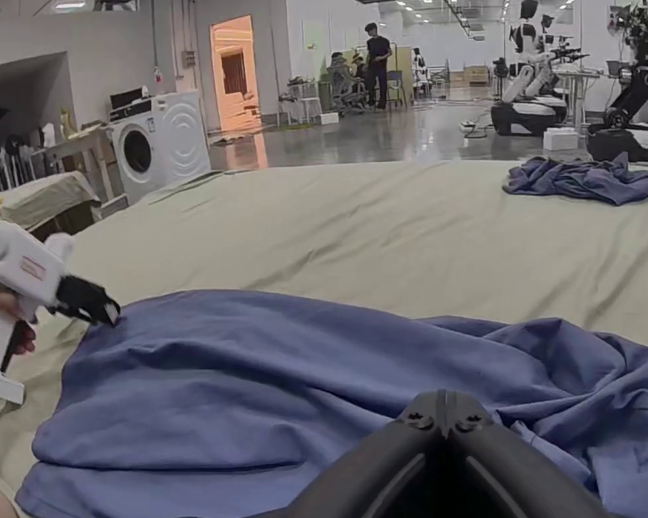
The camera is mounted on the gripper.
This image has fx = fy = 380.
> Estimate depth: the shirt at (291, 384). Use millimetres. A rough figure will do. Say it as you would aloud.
Three hundred nineteen millimetres
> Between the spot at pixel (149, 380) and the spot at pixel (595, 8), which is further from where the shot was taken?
The spot at pixel (595, 8)
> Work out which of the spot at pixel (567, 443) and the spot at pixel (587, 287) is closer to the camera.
The spot at pixel (567, 443)
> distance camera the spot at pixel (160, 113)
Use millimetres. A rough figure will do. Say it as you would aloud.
Two thousand six hundred sixty-four millimetres
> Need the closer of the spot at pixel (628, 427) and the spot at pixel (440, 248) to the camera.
The spot at pixel (628, 427)
